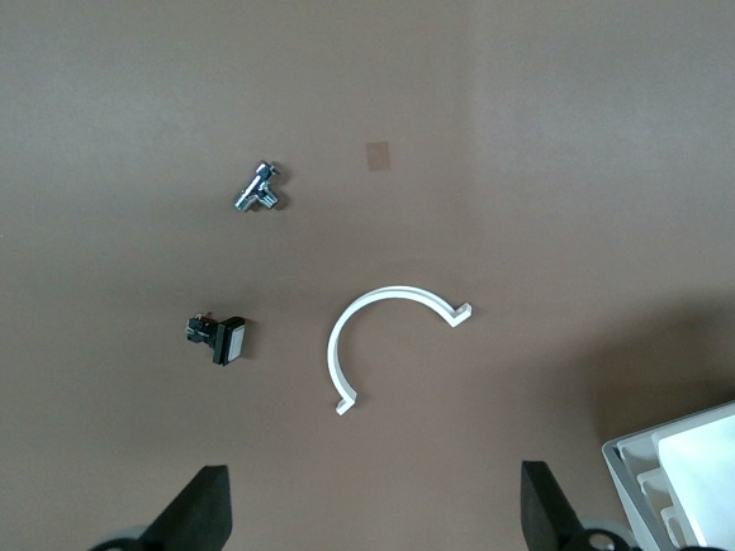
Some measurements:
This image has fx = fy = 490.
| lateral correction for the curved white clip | 59mm right |
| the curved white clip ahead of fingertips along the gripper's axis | 384mm |
